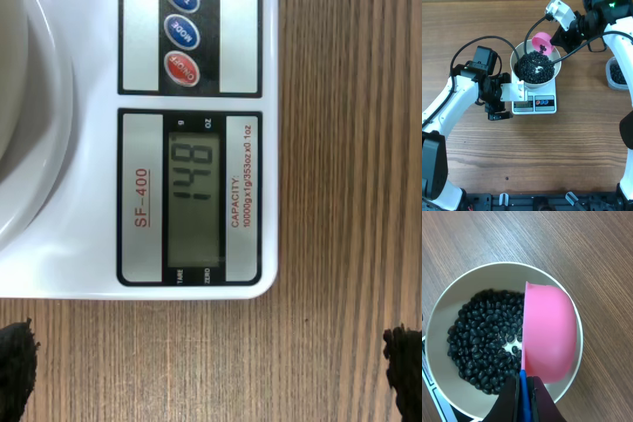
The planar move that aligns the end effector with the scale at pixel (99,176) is 2 inches left and 1 inch up.
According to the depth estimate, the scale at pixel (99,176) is 6 inches from the camera.
